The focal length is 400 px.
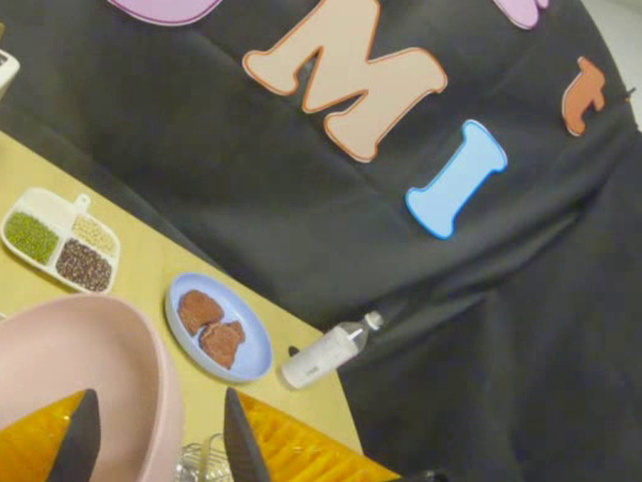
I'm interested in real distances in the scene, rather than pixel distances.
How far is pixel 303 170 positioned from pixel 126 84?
1.268 feet

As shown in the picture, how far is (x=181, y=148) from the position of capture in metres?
0.700

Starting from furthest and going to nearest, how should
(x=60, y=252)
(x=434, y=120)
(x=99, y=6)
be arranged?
(x=434, y=120)
(x=99, y=6)
(x=60, y=252)

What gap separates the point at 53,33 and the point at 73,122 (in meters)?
0.203

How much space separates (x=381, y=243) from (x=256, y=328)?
40.3 cm

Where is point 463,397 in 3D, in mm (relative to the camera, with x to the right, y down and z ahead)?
(426, 464, 980)

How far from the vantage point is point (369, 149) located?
0.808 meters

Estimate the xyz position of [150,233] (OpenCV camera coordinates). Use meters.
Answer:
(-0.288, -0.015, 0.645)

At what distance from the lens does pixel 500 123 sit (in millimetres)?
874

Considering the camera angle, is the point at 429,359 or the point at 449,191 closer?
the point at 449,191

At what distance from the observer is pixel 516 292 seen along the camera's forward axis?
1084 millimetres

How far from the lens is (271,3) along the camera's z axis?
1.973ft

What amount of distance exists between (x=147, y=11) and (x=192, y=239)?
52.9cm

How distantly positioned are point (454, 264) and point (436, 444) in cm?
53.8

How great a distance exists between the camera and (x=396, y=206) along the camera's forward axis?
894 mm

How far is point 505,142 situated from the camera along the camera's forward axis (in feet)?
2.960

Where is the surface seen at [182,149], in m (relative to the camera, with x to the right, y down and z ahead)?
(-0.249, -0.197, 0.703)

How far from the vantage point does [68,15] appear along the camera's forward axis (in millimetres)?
496

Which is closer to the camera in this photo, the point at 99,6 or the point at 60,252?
the point at 60,252

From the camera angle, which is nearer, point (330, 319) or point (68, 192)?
point (68, 192)

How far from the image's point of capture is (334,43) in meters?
0.675

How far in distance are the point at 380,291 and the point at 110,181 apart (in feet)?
2.266

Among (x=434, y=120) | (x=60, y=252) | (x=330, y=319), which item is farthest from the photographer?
(x=330, y=319)
